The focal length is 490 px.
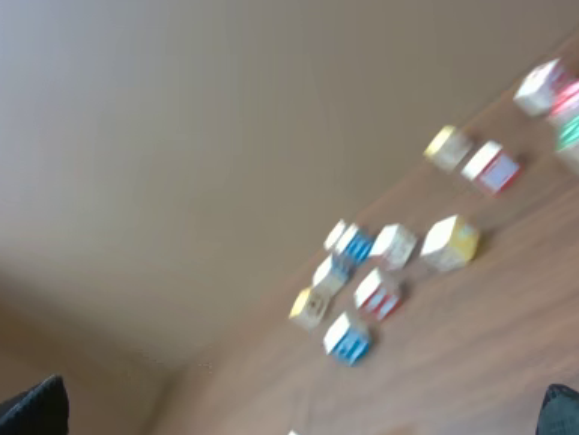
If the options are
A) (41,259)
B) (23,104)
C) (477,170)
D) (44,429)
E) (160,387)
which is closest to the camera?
(44,429)

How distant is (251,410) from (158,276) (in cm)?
37.5

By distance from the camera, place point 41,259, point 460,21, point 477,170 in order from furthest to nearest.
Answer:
point 41,259, point 460,21, point 477,170

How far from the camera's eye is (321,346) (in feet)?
1.827

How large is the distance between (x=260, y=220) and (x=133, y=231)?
0.238 metres

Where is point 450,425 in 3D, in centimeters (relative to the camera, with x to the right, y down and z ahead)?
(10.8, 13.9, 31.9)

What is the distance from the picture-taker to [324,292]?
0.612 metres

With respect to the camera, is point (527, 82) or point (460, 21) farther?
point (460, 21)

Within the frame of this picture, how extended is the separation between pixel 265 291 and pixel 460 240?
19.99 inches

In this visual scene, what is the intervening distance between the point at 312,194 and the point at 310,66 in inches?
7.57

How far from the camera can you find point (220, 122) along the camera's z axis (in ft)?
2.202

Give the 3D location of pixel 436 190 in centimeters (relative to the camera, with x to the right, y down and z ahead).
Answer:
(16.6, -3.0, 54.5)

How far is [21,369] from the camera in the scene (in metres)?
0.979

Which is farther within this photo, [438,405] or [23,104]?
[23,104]

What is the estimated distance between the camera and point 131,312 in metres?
0.996

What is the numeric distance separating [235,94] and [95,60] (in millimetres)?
192

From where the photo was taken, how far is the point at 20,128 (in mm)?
753

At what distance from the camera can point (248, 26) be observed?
1.903 ft

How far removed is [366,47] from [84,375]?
877mm

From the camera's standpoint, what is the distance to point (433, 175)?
1.895 ft

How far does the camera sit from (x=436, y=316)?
1.322 feet

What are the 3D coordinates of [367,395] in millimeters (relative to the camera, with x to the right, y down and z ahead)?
(69, 156, 422)

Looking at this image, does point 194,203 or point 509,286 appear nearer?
point 509,286
